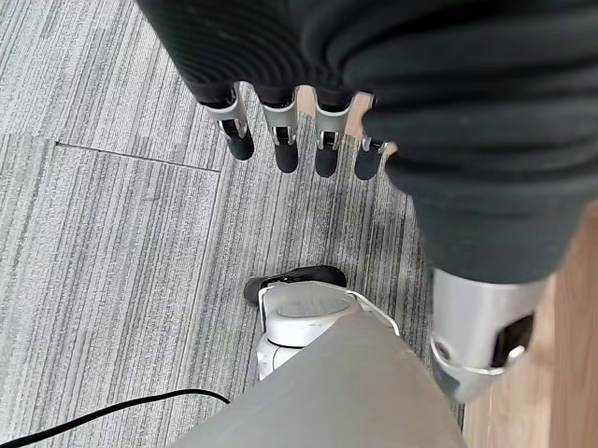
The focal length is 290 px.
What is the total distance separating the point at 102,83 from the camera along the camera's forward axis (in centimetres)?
57.8

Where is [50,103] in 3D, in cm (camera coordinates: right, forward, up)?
(-49.6, 56.8, 26.8)

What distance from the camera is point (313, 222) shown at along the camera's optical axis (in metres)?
0.562

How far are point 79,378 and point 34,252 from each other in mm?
242

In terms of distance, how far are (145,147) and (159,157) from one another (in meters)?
0.033

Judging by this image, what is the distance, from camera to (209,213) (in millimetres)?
555

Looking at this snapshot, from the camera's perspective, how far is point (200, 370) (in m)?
0.518

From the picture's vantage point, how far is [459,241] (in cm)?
6.1

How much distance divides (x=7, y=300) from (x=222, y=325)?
385 millimetres

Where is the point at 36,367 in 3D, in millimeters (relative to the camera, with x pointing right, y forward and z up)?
(-467, 505, -222)

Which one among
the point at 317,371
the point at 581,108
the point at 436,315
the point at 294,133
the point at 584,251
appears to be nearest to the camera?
the point at 581,108

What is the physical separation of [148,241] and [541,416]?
0.740 meters

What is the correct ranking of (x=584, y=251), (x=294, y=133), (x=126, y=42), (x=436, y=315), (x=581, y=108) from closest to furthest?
1. (x=581, y=108)
2. (x=436, y=315)
3. (x=294, y=133)
4. (x=584, y=251)
5. (x=126, y=42)

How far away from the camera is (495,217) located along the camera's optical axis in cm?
5.4

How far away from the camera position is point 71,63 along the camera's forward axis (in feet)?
1.907

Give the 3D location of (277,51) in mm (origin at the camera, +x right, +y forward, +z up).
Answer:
(-6, 68, 44)

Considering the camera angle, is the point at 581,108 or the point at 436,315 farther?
the point at 436,315

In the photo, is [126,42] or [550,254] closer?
[550,254]

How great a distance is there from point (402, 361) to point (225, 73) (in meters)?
0.127

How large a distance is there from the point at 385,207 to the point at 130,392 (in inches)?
22.48

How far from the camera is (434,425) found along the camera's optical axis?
9.6cm

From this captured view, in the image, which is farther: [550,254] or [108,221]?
[108,221]

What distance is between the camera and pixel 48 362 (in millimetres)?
507
